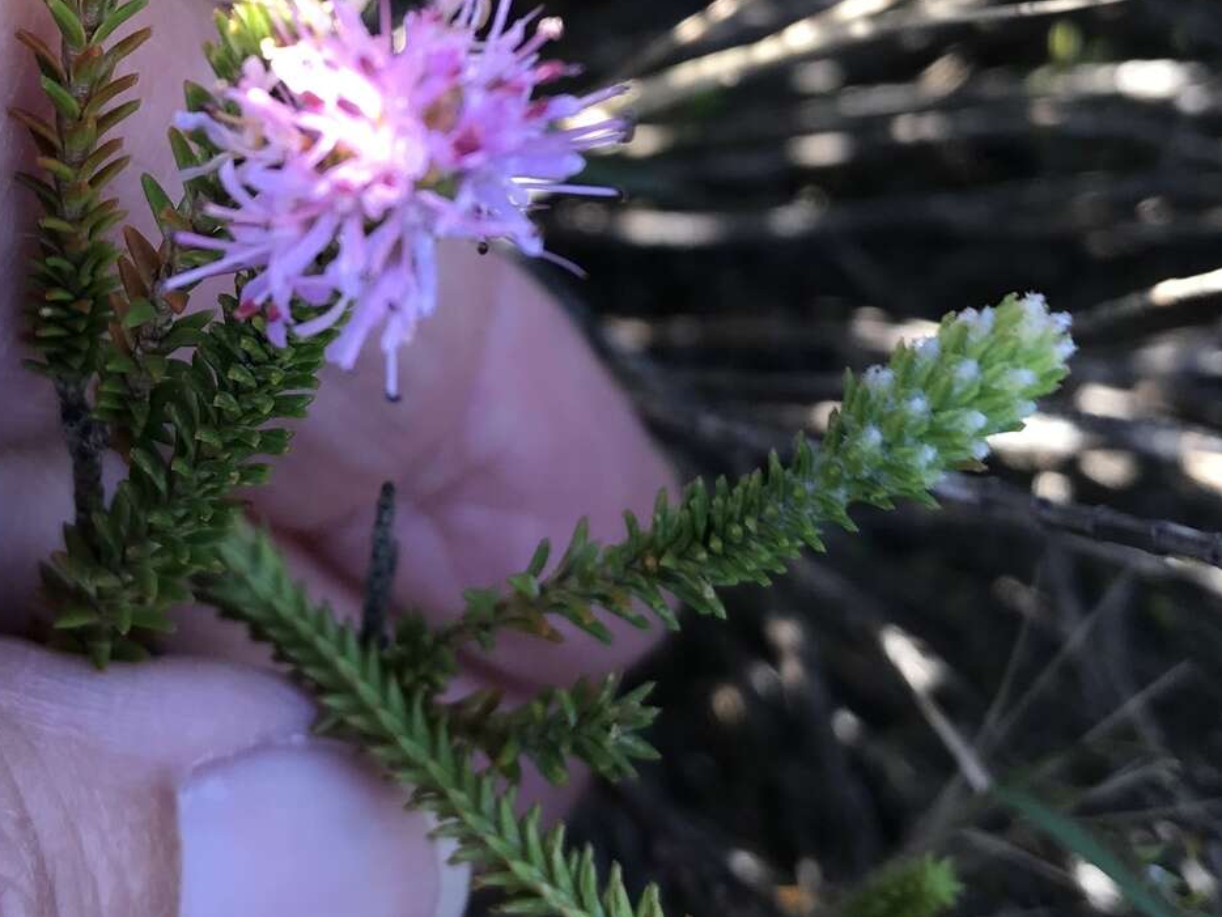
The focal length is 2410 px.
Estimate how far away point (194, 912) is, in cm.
19.2
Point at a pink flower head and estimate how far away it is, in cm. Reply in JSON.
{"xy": [387, 156], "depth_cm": 12.2}
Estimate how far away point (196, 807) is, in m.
0.190
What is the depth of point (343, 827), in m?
0.200
